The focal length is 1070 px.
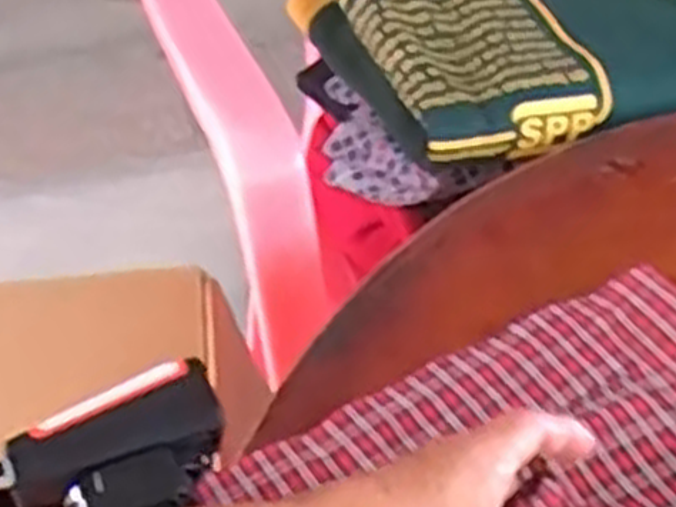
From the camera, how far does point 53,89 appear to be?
158.6 centimetres

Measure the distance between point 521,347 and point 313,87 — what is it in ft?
1.14

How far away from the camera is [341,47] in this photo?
74.9cm

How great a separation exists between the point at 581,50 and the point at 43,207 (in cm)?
83.4

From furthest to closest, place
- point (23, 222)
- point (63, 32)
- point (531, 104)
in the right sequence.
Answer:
point (63, 32) → point (23, 222) → point (531, 104)

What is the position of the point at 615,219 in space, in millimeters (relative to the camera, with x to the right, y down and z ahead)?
(150, -19, 579)

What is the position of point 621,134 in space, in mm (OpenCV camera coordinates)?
(170, -71, 640)

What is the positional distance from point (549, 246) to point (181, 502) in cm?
28.5

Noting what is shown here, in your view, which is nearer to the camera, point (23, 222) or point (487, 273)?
point (487, 273)

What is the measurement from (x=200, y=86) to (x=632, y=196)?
0.880 ft

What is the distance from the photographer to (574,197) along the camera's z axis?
59.2 cm

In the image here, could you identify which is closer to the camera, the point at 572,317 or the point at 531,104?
the point at 572,317

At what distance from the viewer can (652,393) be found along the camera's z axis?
1.628ft

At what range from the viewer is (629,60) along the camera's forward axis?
2.276 ft

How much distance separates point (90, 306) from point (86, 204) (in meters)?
0.55

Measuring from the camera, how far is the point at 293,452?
47.6 cm

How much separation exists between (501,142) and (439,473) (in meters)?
0.30

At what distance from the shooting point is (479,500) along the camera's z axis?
387mm

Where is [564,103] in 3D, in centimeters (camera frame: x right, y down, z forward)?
(13.9, -9.2, 65.4)

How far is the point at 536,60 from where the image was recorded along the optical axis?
675 mm

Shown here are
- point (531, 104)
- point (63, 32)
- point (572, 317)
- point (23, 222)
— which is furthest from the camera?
point (63, 32)

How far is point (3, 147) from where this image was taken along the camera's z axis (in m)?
1.58

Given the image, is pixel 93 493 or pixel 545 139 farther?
pixel 545 139
